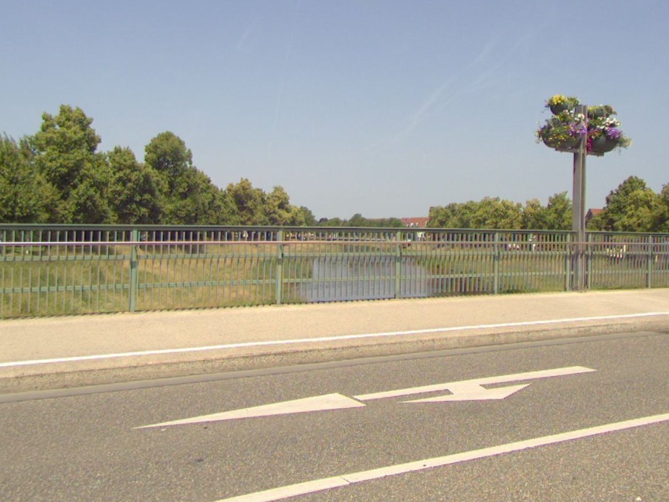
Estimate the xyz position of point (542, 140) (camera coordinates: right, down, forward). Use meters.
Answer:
(4.53, -2.34, 14.14)

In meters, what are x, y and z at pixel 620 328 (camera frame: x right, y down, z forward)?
(4.33, 1.11, 10.09)

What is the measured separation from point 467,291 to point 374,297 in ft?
7.58

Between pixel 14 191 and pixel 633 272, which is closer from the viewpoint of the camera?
pixel 633 272

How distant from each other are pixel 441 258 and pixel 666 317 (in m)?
3.87

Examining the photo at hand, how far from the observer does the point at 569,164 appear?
47.9ft

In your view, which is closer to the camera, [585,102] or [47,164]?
[585,102]

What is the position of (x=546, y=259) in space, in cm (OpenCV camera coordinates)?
(463, 16, 1430)

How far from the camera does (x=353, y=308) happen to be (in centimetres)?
1023

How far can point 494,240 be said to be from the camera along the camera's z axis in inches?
523

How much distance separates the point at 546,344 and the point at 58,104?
7373cm

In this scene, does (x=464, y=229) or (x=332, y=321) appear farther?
(x=464, y=229)

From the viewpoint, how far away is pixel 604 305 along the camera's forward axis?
11.5 metres

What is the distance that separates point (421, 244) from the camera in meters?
12.4

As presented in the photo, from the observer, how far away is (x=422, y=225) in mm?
12398

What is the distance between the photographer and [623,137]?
1447 cm

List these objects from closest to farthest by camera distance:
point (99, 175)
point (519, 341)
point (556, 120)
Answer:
point (519, 341), point (556, 120), point (99, 175)

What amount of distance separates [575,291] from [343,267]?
5.24 metres

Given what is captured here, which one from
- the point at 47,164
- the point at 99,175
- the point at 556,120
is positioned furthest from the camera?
the point at 99,175

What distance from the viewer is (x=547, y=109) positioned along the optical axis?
1409 cm

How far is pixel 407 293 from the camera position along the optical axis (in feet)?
40.1

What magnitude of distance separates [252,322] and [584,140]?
9.54 m

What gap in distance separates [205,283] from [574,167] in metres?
8.86
